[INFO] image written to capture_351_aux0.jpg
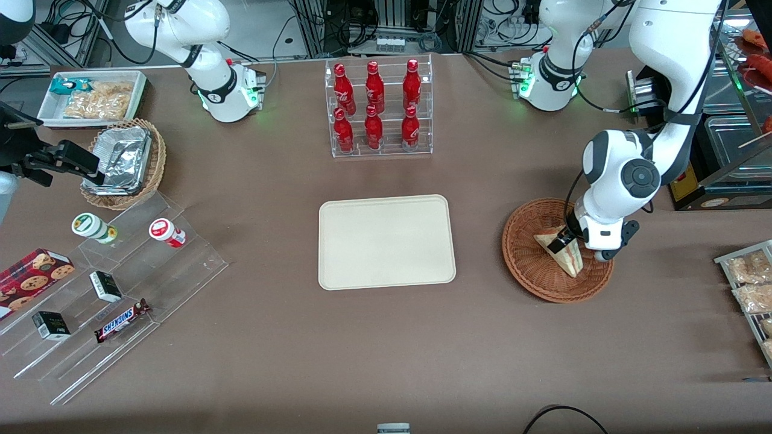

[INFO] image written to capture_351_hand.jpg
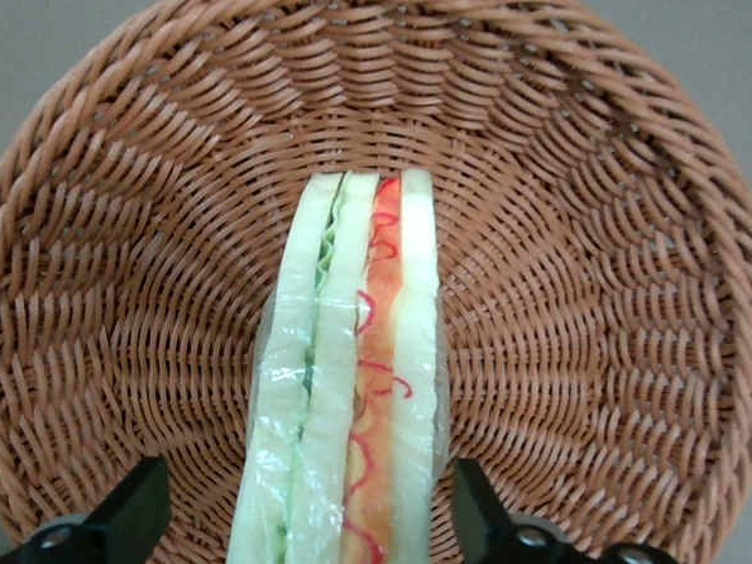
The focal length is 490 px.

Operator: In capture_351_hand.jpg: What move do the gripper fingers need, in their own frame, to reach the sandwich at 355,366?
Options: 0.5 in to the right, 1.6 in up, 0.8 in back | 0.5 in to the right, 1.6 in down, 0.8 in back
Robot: 0.5 in to the right, 1.6 in up, 0.8 in back
